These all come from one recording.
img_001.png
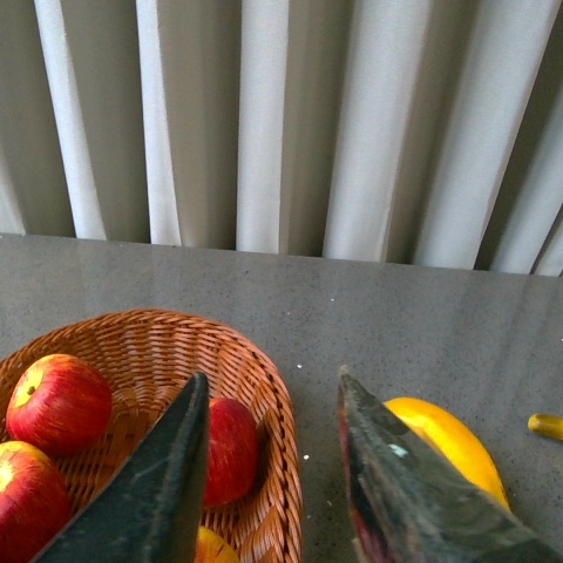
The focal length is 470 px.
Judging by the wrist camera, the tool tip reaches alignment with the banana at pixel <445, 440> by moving down.
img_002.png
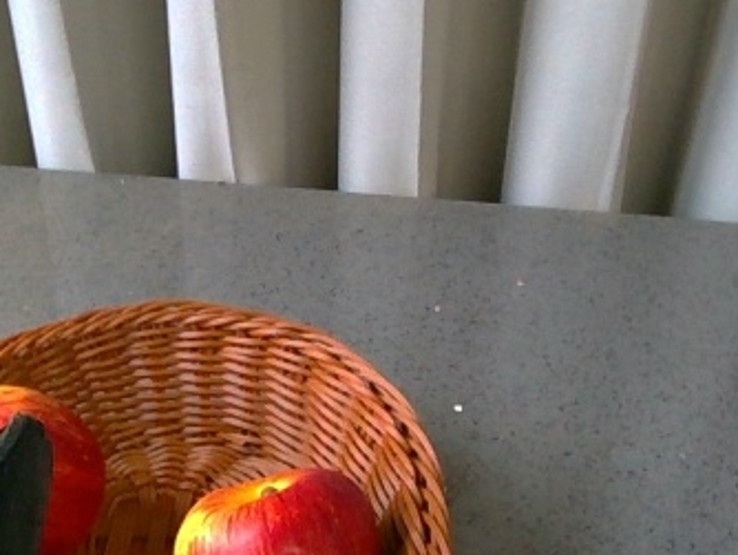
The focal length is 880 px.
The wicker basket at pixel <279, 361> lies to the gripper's left.
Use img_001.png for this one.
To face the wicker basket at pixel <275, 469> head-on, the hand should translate 21 mm to the right and 173 mm down.
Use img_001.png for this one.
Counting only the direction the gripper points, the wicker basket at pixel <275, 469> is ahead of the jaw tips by 117 mm.
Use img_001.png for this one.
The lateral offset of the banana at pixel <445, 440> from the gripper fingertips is 159 mm to the right.
